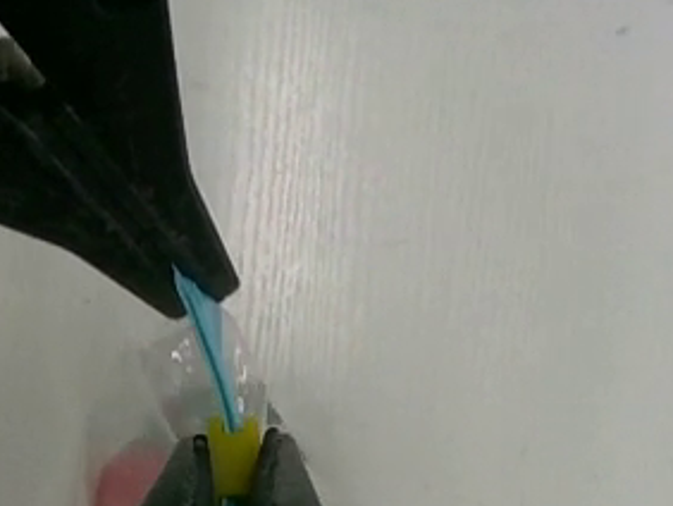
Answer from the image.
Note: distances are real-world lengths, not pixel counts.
| Distance (the spot at pixel (449, 99), the spot at pixel (657, 146)) | 7.6cm |
| the spot at pixel (502, 399) depth | 31.6cm |
| the spot at pixel (657, 146) depth | 34.1cm |
| camera-to-spot at pixel (559, 244) distance | 32.9cm |
| line length the spot at pixel (559, 244) to the spot at pixel (507, 416) | 6.2cm |
| the spot at pixel (507, 416) depth (from camera) | 31.5cm |
| distance from camera to the spot at pixel (633, 125) | 34.1cm |
